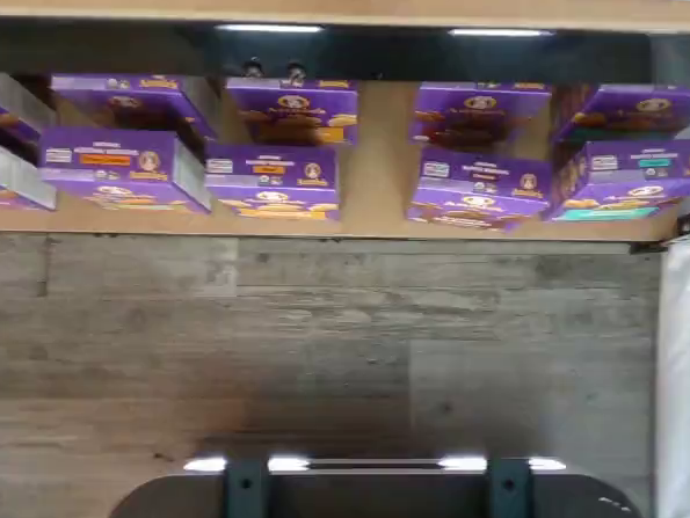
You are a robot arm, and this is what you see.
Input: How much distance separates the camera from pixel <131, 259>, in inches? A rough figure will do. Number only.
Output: 40
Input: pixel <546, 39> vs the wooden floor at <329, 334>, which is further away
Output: wooden floor at <329, 334>
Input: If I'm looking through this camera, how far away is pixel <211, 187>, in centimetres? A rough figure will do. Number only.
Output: 74
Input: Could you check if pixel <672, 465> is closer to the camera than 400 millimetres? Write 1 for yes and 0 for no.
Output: 0
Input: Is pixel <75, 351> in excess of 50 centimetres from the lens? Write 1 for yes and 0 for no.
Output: 1
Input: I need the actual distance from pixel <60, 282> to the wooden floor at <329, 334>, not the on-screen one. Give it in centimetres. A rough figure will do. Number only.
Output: 39
